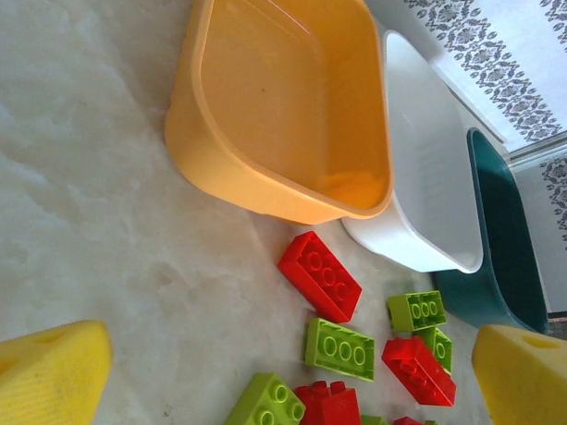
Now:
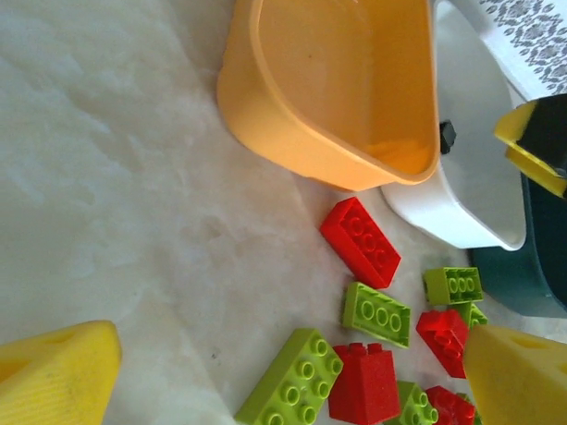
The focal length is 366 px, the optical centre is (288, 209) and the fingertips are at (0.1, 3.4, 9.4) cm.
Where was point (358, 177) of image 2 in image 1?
[313, 214]
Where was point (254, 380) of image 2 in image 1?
out of view
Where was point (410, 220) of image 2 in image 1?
[370, 247]
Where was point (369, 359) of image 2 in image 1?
[332, 400]
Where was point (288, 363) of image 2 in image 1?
[247, 413]
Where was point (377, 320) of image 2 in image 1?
[341, 355]
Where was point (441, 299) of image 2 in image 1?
[405, 326]
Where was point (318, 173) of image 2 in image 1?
[273, 210]
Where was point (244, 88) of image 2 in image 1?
[190, 132]
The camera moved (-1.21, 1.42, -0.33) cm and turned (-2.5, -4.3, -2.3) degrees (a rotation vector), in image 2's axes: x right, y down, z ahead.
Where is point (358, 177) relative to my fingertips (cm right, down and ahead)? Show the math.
Same point in image 1: (313, 214)
Lens distortion: small
Corrected for the turn = (313, 214) rotated by (2.5, 4.3, 2.3) degrees = (341, 200)
Parallax in y = 200 − 177 = 23 px
Pixels from centre = 200 − 209 = -9 px
Depth = (focal length × move down − pixels from centre × move ahead) ÷ parallax = (366 × 1.42 − (-9) × (-0.33)) ÷ 23 = (519.72 − 2.97) ÷ 23 = 516.75 ÷ 23 = 22.5 cm
Right of the camera = (x − centre x) × depth ÷ focal length = (358 − 288) × 22.5 ÷ 366 = 4.3 cm
Down from the camera = (y − centre y) × depth ÷ focal length = (177 − 209) × 22.5 ÷ 366 = -2.0 cm
Offset = (right, down, depth) − fingertips = (4.3, -2.0, 22.5) − (0.1, 3.4, 9.4) = (4.2, -5.4, 13.1) cm
Between the fingers? no
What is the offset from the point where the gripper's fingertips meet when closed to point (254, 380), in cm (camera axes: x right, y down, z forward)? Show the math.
Same point in image 1: out of view, so can't triangulate
Depth ≈ 20.3 cm
Right of the camera = (x − centre x) × depth ÷ focal length = (254 − 288) × 20.3 ÷ 366 = -1.9 cm
Down from the camera = (y − centre y) × depth ÷ focal length = (380 − 209) × 20.3 ÷ 366 = 9.5 cm
Offset = (right, down, depth) − fingertips = (-1.9, 9.5, 20.3) − (0.1, 3.4, 9.4) = (-2.0, 6.1, 10.9) cm
Between the fingers? no
